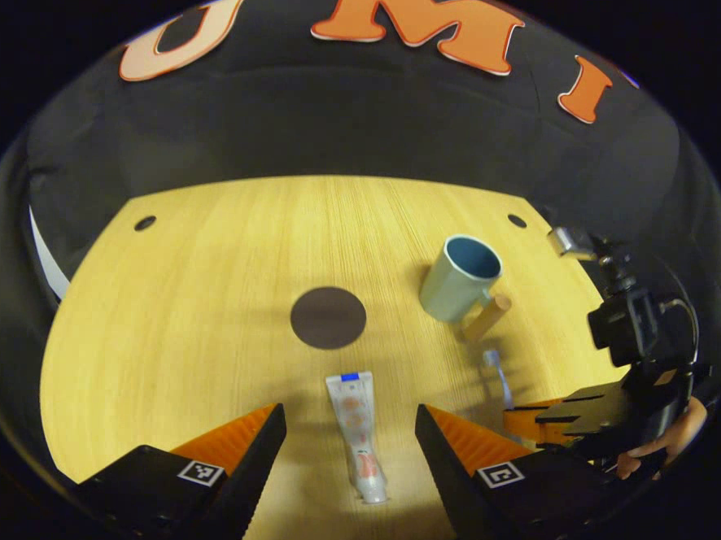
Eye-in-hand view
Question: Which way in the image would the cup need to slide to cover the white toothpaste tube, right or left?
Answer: Left

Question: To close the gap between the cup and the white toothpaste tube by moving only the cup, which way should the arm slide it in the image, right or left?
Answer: Left

